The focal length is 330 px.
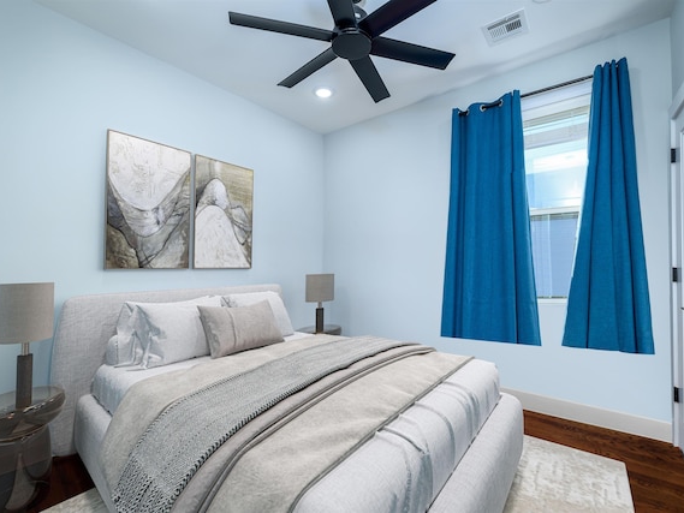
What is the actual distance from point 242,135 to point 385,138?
1.56 metres

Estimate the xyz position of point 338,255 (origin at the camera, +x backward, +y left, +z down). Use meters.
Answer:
(-4.16, 0.05, -0.02)

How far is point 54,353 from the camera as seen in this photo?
209 centimetres

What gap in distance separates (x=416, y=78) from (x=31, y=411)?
354cm

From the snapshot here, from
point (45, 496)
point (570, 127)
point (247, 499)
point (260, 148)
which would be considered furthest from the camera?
point (260, 148)

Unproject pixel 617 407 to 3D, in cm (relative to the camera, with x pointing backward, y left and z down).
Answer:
(-251, -206, 113)

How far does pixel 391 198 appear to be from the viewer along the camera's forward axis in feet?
12.2

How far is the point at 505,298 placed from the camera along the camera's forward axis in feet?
9.41

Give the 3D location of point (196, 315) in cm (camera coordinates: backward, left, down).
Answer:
(-235, 103, 42)

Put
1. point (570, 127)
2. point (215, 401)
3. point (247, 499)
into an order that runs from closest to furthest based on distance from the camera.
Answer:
point (247, 499)
point (215, 401)
point (570, 127)

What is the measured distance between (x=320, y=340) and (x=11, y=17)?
281 cm

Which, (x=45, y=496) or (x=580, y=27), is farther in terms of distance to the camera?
(x=580, y=27)

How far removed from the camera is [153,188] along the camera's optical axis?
8.64ft

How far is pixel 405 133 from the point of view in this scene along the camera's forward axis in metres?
3.63

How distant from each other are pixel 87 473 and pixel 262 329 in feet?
4.28

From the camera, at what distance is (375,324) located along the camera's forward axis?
3.78m

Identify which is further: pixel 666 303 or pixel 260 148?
pixel 260 148

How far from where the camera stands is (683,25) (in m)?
2.07

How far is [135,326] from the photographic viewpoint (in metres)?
2.24

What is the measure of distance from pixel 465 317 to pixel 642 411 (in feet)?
4.39

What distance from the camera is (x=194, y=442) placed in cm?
117

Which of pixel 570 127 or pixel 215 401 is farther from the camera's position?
pixel 570 127

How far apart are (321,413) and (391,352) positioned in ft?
2.79
